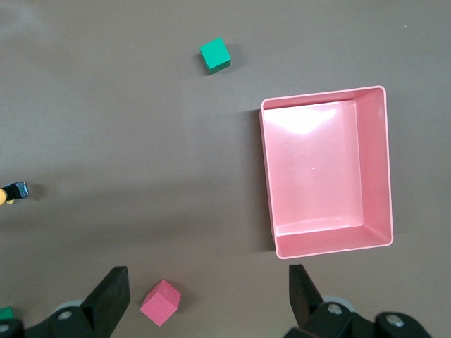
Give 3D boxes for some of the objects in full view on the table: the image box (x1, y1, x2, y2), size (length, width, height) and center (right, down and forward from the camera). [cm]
1. green cube: [199, 37, 231, 74]; [5.3, 5.1, 4.5]; [-2.1, -23.7, 58.0] cm
2. pink cube: [140, 280, 181, 326]; [7.1, 7.0, 6.2]; [-15.0, 30.4, 63.5] cm
3. pink plastic bin: [261, 87, 393, 259]; [33.2, 25.2, 8.0]; [21.5, 0.5, 59.4] cm

